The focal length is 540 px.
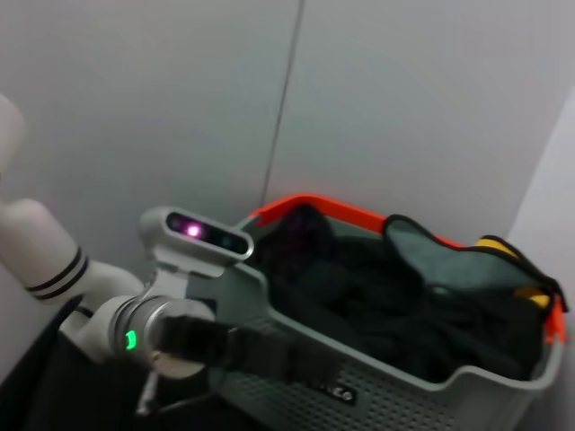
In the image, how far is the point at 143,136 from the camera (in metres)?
0.76

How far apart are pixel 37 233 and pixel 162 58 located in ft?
1.19

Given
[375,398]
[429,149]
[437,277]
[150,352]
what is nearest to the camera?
[150,352]

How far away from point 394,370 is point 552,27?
0.51 meters

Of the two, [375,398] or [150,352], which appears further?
[375,398]

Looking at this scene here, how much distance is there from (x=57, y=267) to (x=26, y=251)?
2.7 cm

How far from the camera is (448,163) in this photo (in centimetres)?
81.5

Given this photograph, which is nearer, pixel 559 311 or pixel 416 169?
pixel 559 311

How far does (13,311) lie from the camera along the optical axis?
86.1 cm

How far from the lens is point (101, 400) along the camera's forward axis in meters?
0.66

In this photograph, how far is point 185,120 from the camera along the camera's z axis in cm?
75.8

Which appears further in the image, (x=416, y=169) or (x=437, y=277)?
(x=416, y=169)

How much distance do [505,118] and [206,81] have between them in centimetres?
42.6

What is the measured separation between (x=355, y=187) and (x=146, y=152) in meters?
0.31

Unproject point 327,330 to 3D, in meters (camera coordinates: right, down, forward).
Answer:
(0.035, 0.120, 0.574)

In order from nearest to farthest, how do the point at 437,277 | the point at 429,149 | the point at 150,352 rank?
the point at 150,352, the point at 437,277, the point at 429,149

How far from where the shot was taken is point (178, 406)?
656mm

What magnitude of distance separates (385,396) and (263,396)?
152 mm

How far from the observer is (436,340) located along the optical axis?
57.8 centimetres

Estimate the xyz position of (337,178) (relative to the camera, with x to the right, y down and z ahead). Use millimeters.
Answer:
(65, -58, 814)

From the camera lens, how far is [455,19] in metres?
0.72

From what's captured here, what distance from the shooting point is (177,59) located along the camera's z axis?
722 millimetres

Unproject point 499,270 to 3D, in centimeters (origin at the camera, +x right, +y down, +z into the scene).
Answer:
(24.2, 6.3, 64.6)
